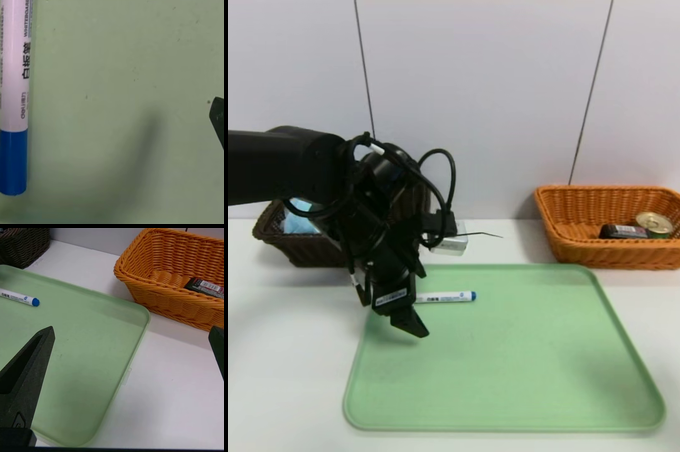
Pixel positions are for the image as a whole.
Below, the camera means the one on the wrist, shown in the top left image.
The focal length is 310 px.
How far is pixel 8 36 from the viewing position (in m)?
0.147

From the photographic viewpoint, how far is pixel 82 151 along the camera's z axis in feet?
0.584

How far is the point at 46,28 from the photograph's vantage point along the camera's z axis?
16.1 cm

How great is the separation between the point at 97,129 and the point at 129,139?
1.9 cm

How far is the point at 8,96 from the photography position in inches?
6.06

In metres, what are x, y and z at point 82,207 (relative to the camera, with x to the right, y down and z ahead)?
(-0.018, 0.058, 0.187)

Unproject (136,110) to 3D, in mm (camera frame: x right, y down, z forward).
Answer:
(12, -1, 173)

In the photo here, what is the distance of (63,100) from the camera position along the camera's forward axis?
6.72 inches

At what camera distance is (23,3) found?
0.144 m

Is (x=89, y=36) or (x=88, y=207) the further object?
(x=88, y=207)

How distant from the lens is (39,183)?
7.19 inches

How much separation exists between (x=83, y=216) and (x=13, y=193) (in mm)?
46

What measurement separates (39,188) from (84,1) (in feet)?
0.356

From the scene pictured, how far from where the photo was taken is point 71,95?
170 millimetres

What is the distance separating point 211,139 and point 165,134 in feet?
0.081

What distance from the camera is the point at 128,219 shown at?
0.622ft

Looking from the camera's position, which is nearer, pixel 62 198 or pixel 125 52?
pixel 125 52

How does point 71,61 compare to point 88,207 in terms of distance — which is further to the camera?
point 88,207

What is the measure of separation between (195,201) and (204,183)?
1.2cm

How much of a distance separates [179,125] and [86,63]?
0.199ft

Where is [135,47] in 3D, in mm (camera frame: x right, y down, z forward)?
(12, -33, 165)
